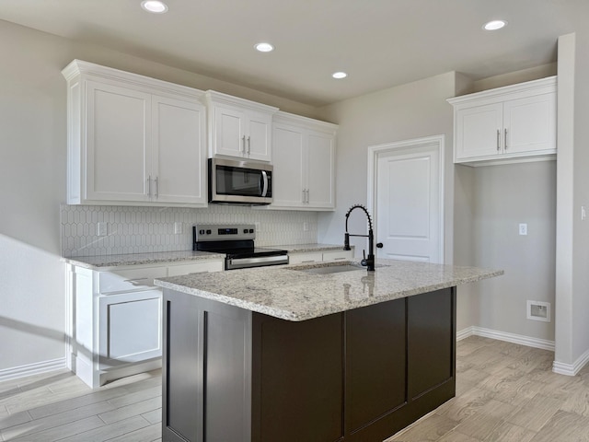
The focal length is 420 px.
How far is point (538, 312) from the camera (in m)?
4.00
